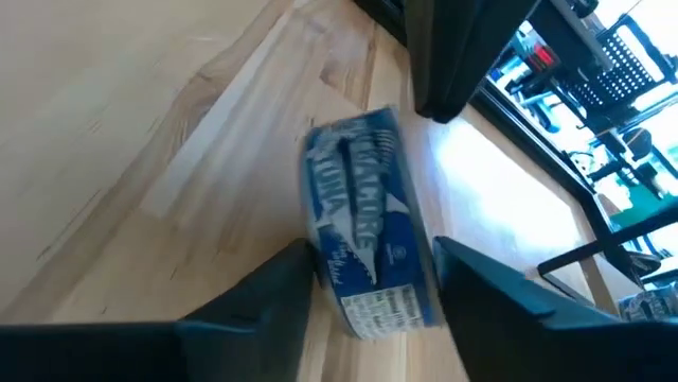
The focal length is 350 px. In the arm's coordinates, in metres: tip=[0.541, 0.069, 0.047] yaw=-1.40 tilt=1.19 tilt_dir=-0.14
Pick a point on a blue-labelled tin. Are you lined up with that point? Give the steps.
Blue-labelled tin: pixel (364, 249)
Spot straight below the gripper: (297, 304)
Offset right in the picture ≈ -0.015 m (measured in the arm's xy plane; from this camera angle, the point appears right of the landing spot)
Offset up in the picture ≈ -0.012 m (measured in the arm's xy plane; from this camera angle, the point appears above the landing spot)
Picture right, in the arm's axes = (cos(yaw), sin(yaw)) = (cos(-1.40), sin(-1.40)) = (0.170, -0.985)
Picture up, in the arm's axes = (-sin(yaw), cos(yaw)) = (0.985, 0.170)
Move = offset right * picture right + offset up * picture up = -0.015 * (0.170, -0.985) + (-0.012) * (0.985, 0.170) = (-0.014, 0.013) m
New position = tip + move = (0.541, 0.069) + (-0.014, 0.013) = (0.527, 0.082) m
Length of the move = sqrt((-0.014)^2 + 0.013^2) = 0.019 m
Lined up (within 0.02 m)? 0.019 < 0.02, so yes
